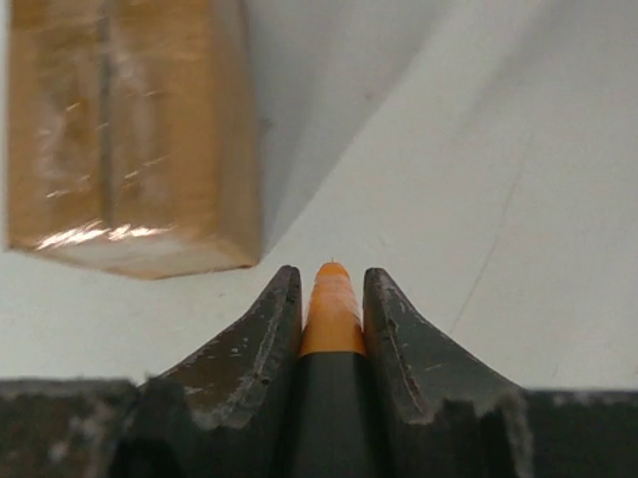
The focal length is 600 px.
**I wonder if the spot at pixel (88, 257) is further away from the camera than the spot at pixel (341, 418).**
Yes.

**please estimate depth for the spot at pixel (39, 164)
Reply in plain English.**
Roughly 220 mm from the viewpoint.

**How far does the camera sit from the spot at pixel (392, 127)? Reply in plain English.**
Somewhere near 394 mm.

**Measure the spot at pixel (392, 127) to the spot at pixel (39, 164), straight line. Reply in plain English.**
Best guess: 236 mm.

